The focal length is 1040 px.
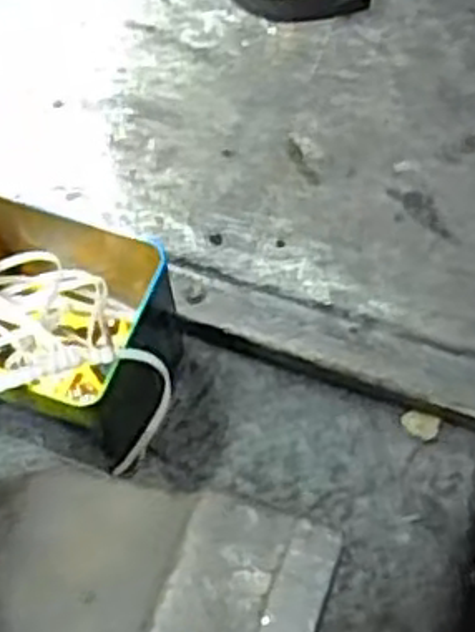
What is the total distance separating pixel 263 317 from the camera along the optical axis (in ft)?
1.982

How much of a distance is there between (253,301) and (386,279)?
0.256 ft

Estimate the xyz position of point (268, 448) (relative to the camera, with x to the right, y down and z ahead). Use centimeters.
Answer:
(1.7, 7.5, 60.1)

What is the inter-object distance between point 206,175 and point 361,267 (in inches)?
4.38

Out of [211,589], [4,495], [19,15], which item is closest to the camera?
[211,589]

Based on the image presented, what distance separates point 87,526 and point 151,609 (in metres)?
0.036

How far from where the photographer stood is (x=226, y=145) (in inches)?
25.38

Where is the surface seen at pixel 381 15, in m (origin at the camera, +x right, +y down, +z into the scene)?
(0.095, -0.198, 0.677)

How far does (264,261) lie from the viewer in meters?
0.612

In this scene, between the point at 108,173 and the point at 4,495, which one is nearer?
the point at 4,495

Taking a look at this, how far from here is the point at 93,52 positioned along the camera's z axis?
669 millimetres

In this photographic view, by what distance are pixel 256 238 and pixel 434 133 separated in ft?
0.436

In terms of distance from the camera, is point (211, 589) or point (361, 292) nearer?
point (211, 589)

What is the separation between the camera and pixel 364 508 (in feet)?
1.914

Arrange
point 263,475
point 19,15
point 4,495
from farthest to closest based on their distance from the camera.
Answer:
point 19,15
point 263,475
point 4,495

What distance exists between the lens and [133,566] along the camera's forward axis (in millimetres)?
315

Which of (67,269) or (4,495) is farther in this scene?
(67,269)

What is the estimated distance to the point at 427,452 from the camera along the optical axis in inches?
23.49

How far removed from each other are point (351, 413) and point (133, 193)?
186mm

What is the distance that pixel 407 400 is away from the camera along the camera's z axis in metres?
0.597

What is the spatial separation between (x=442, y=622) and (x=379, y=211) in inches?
9.19

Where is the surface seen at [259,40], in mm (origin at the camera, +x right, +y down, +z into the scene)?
(15, -181, 672)

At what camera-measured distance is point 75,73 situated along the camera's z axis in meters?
0.662
